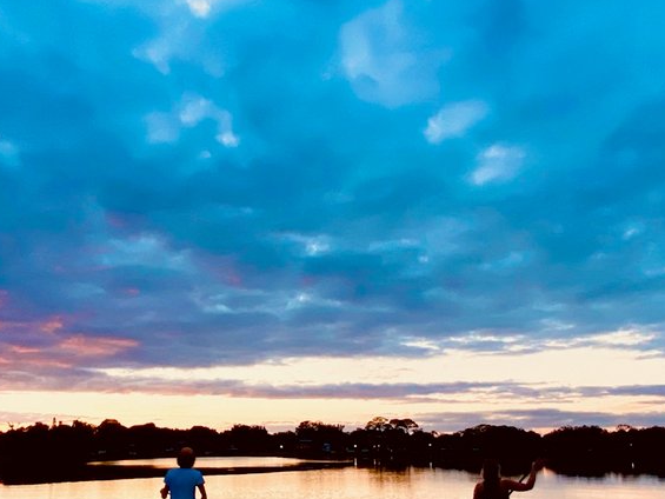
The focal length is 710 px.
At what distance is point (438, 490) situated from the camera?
57.8 metres

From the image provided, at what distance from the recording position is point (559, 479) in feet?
239

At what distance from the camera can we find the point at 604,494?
2003 inches

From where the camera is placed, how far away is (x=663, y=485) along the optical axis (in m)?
61.9

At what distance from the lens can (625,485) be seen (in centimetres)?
6224

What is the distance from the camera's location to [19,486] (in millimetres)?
58664
